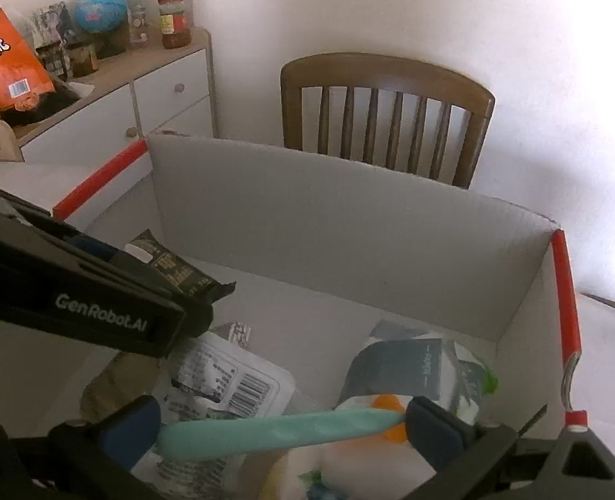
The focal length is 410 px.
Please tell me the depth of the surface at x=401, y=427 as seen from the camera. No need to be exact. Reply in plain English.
Approximately 14 cm.

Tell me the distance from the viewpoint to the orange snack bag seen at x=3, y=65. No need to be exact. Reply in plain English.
About 44 cm from the camera.

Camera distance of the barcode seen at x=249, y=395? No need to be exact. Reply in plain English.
Somewhere near 19 cm.

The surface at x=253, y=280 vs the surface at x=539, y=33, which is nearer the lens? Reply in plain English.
The surface at x=253, y=280 is nearer.

